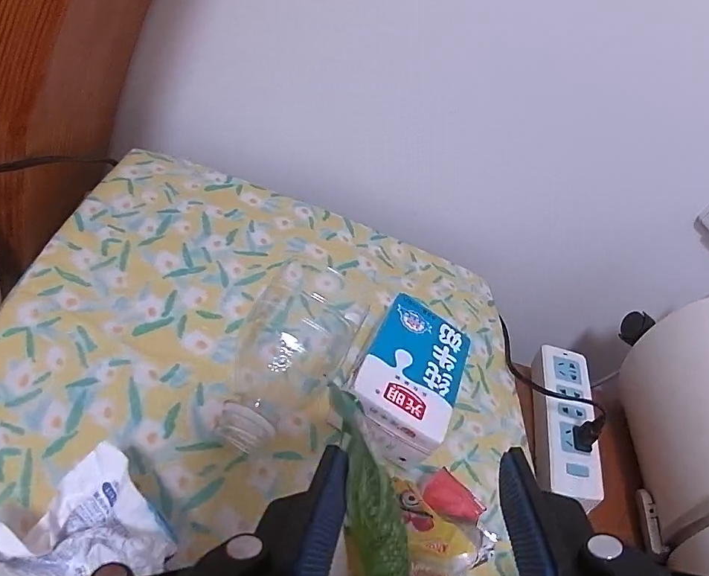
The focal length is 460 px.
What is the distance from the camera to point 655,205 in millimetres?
453

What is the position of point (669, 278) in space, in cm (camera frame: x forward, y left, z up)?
(52.2, -42.8, 2.7)

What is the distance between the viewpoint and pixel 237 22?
0.34 m

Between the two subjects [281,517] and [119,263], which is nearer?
[281,517]

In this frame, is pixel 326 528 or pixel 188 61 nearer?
pixel 326 528

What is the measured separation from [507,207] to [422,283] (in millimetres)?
135

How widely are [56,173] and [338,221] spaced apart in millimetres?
254

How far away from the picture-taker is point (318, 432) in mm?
263

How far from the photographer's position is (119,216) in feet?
1.00

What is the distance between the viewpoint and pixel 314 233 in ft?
1.30

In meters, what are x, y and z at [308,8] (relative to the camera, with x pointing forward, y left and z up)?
(0.336, 0.047, 0.237)

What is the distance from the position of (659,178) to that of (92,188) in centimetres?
57.9

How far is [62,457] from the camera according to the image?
18.0 centimetres

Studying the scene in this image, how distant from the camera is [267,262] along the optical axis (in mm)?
346

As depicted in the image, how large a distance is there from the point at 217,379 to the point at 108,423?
0.236 feet

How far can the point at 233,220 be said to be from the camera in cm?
36.0

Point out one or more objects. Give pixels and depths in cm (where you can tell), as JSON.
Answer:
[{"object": "green drink pouch", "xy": [382, 539]}, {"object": "blue milk carton", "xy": [416, 383], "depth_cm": 26.7}, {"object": "clear plastic bottle", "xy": [289, 353]}, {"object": "flowered table", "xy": [133, 286], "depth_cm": 27.2}]

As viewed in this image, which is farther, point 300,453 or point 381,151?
point 381,151
